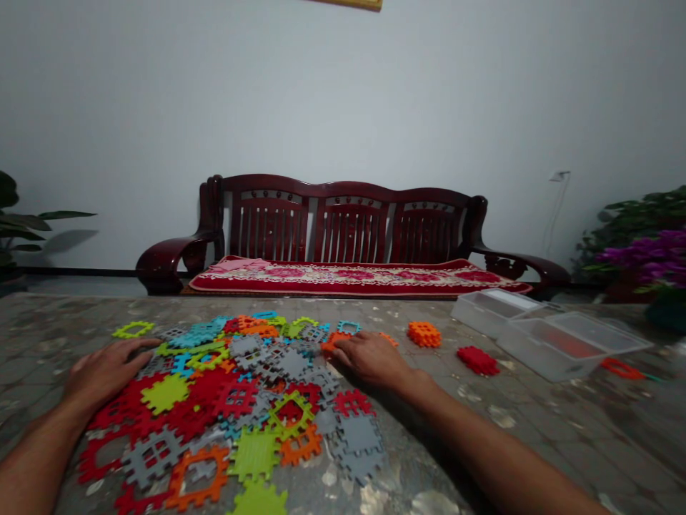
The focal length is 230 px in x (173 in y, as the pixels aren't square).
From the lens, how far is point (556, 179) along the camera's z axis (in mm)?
1657

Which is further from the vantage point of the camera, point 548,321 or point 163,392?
point 548,321

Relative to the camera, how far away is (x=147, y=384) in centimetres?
29.9

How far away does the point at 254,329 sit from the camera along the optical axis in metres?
0.441

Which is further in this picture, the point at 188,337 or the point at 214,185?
the point at 214,185

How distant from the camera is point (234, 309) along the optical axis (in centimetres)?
54.2

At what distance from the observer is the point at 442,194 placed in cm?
150.5

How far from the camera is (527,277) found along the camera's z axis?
1238 mm

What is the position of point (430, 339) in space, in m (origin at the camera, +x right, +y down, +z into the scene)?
(0.180, 0.227, 0.498)

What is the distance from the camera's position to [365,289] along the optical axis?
3.266 feet

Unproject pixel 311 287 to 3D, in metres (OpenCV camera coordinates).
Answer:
(-0.136, 0.168, 0.932)

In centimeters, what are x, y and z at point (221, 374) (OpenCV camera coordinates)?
(-18.4, 23.3, 32.5)

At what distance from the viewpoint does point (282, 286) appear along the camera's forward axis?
917 millimetres

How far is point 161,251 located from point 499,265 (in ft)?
5.574

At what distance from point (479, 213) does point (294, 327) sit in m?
1.550

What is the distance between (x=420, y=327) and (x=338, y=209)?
107.9 centimetres

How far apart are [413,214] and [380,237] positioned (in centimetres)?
28.5

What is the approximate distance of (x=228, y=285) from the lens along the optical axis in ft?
2.856

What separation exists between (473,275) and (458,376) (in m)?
1.137

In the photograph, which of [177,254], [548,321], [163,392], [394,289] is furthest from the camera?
[394,289]

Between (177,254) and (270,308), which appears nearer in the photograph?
(270,308)

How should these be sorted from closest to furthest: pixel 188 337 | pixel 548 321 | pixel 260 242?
pixel 188 337 < pixel 548 321 < pixel 260 242

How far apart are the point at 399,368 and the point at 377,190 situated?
129.4 centimetres
